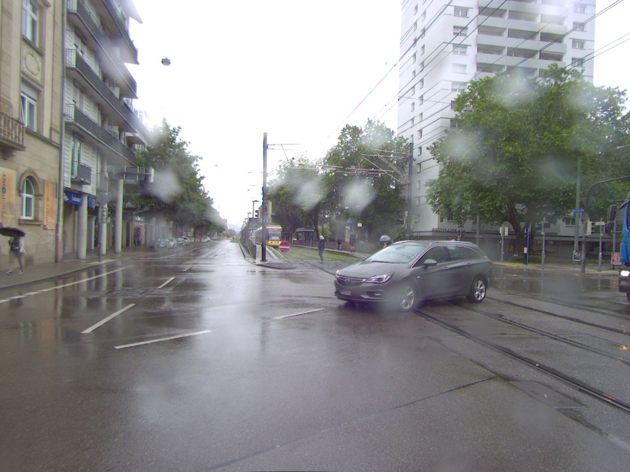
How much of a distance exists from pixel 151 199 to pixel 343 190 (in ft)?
109

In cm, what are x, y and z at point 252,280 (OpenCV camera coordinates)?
(-318, 215, 1946)

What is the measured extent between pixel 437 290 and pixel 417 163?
61.8 m

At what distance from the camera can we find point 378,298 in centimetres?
841

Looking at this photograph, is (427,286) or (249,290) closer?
(427,286)

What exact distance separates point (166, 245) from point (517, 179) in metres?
39.7

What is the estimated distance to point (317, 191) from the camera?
222 ft

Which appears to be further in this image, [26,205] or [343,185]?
[343,185]

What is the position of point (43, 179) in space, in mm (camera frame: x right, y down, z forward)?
(-12674, -2532, 17476)

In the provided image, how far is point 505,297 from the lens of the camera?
10606 millimetres

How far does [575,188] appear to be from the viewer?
117ft

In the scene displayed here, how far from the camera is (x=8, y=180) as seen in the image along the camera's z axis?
14.7 metres

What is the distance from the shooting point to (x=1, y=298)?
1425 cm

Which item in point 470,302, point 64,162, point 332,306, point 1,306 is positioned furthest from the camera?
point 64,162

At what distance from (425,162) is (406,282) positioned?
195 feet

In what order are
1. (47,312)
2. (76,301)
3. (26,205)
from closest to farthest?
(26,205)
(47,312)
(76,301)

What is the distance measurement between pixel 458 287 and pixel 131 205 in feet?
142

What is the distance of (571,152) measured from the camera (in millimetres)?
42168

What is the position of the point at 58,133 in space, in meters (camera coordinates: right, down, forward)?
(-12.74, -4.90, 18.61)

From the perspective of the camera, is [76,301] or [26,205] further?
[76,301]

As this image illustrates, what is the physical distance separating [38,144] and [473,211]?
166 ft

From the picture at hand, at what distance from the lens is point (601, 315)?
27.3 ft

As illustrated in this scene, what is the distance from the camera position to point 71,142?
2110 cm
